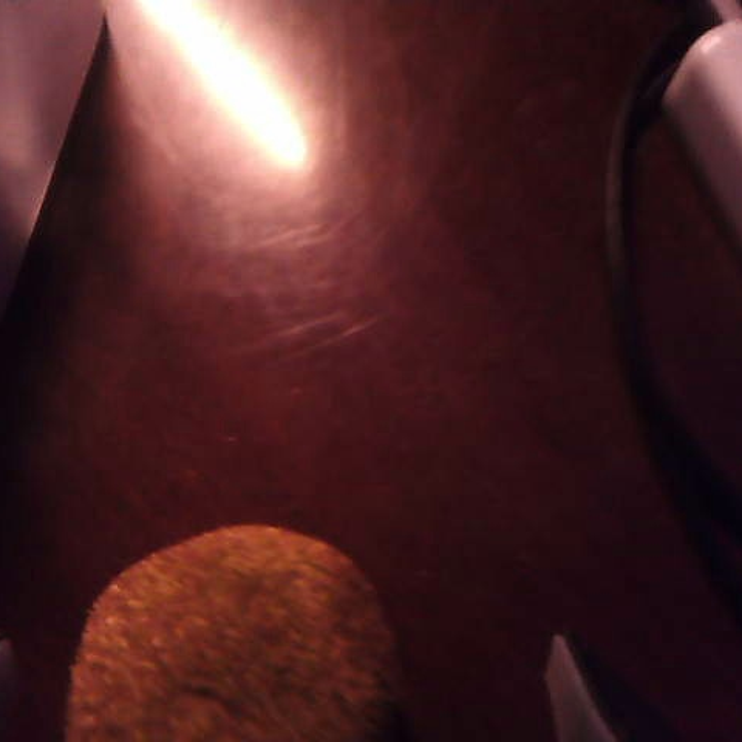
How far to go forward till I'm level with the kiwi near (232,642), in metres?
0.009 metres
